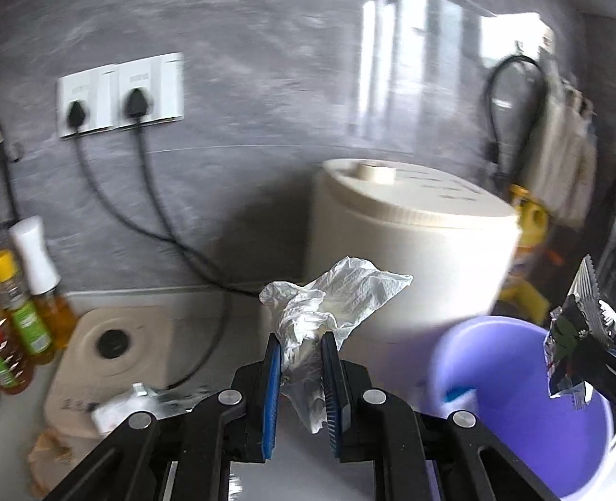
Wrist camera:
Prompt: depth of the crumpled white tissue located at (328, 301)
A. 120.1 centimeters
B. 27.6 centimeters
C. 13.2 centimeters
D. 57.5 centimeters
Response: C. 13.2 centimeters

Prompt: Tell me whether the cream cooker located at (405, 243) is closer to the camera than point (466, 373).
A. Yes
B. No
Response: A. Yes

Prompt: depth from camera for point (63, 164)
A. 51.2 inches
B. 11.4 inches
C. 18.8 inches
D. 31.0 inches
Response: B. 11.4 inches

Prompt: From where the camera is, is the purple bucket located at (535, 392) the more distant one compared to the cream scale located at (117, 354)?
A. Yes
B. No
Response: B. No

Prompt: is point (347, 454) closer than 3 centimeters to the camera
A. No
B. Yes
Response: A. No

